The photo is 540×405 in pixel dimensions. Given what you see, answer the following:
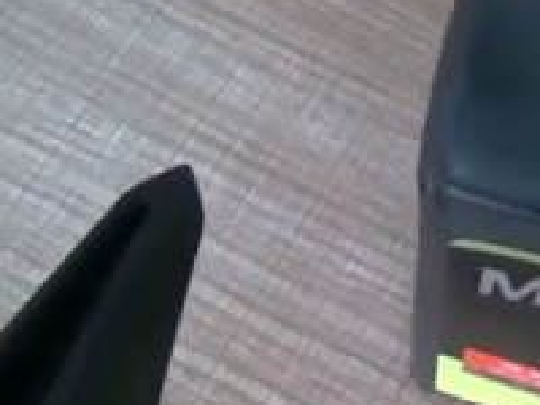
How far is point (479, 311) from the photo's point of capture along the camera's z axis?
0.368ft

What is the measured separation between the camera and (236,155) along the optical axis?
0.657 feet

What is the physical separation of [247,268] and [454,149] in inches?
4.11

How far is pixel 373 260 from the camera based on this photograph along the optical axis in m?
0.187

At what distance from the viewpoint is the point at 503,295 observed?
0.343 feet

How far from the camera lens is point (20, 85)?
213mm

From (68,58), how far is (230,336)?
0.076 m

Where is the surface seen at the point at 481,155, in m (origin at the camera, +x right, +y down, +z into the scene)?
(0.022, -0.005, 0.089)

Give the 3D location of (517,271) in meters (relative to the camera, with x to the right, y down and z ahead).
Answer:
(0.028, 0.008, 0.097)

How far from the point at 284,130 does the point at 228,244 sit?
29 mm

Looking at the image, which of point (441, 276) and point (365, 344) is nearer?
point (441, 276)

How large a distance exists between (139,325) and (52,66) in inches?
4.97

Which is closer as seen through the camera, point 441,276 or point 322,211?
point 441,276

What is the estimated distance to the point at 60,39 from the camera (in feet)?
0.710

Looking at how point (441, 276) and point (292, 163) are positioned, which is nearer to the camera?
point (441, 276)

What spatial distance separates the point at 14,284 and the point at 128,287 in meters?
0.103

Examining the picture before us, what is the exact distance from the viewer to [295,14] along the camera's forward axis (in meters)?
0.212

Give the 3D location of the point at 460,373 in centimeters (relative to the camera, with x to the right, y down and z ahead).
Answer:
(3.1, 2.8, 14.2)

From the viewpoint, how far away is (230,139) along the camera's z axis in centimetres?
20.2

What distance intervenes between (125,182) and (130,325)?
10.4 cm

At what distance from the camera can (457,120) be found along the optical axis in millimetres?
91
